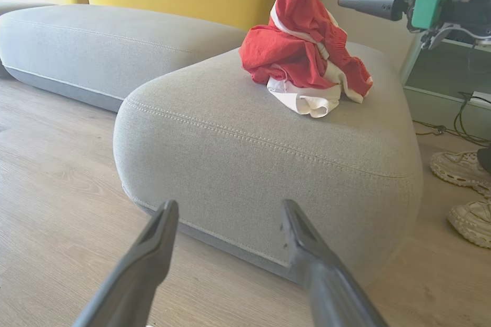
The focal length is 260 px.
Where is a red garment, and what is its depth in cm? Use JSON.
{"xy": [279, 55], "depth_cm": 40.6}
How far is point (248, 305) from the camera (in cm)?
53.6
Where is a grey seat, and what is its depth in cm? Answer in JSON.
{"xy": [218, 150], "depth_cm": 42.3}
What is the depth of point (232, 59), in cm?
62.3
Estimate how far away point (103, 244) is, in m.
0.62
